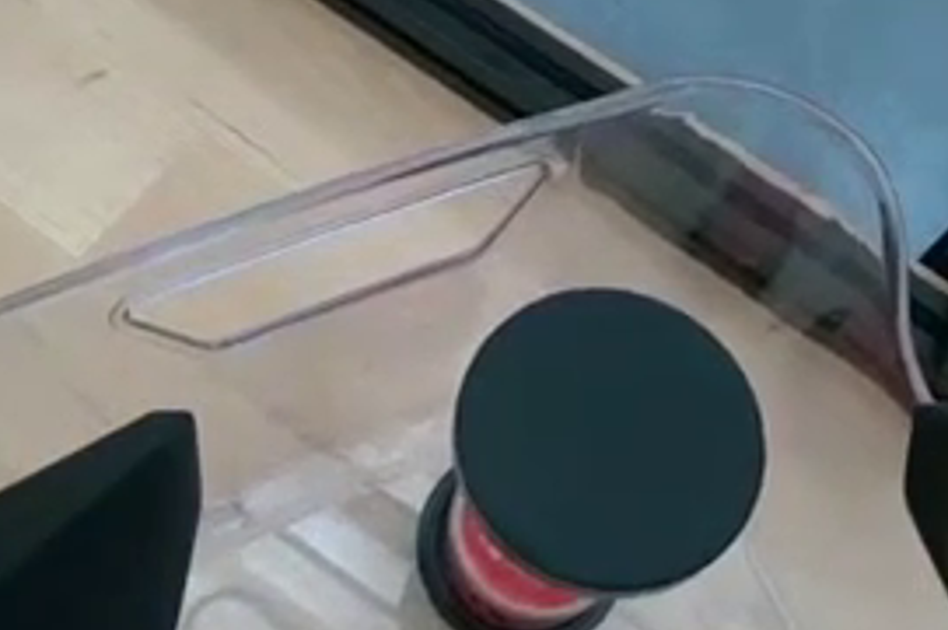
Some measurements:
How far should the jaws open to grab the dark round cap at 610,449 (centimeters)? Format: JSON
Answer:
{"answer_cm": 4.6}
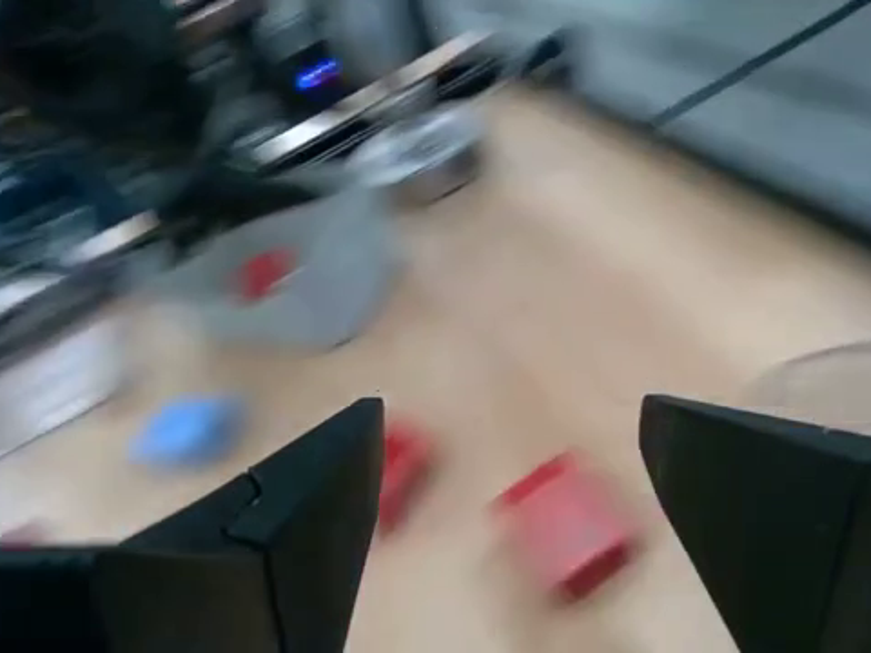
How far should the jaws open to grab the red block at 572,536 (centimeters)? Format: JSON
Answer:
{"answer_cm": 5.0}
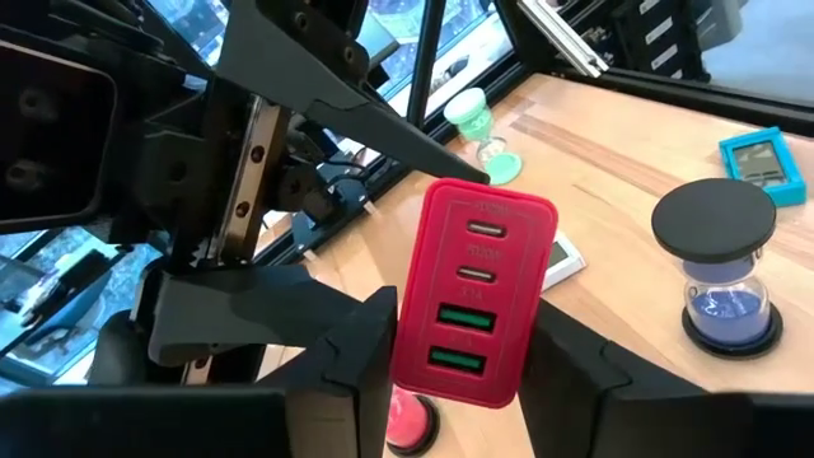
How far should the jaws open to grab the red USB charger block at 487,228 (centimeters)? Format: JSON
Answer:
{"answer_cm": 2.7}
